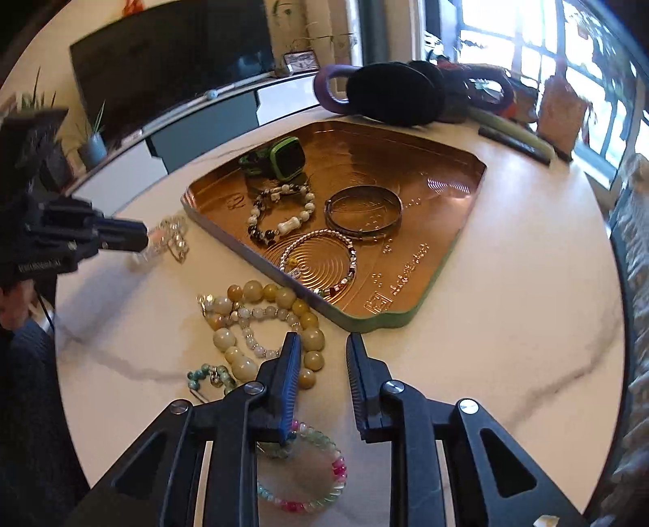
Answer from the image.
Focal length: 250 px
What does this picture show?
A gripper's black jaws reach over a round, pale table holding a copper-coloured tray, beaded bracelets and a pair of headphones, with a TV and a window in the background.
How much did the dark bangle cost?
I can't tell its price from the photo.
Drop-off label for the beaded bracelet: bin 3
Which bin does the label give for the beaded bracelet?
Bin 3
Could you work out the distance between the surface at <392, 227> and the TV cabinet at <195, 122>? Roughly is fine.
1162 mm
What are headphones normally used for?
They are used for listening to audio privately.
